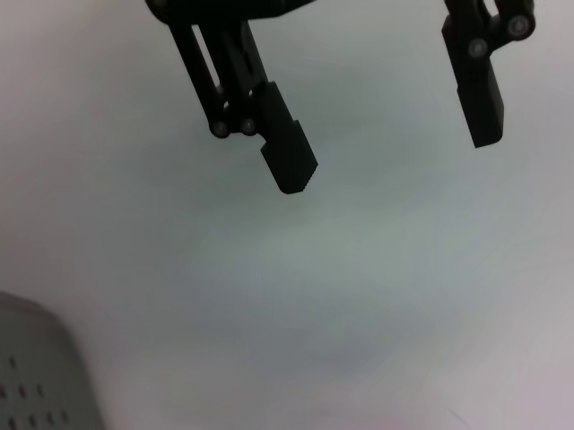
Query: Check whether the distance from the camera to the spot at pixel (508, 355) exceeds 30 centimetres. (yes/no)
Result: No
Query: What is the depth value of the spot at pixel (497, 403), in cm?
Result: 20.6 centimetres
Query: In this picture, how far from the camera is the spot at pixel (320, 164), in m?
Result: 0.239 metres
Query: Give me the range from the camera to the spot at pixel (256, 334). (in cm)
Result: 22.4 centimetres
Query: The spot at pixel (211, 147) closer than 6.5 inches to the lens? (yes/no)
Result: No
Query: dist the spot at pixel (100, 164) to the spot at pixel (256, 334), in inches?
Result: 4.2 inches
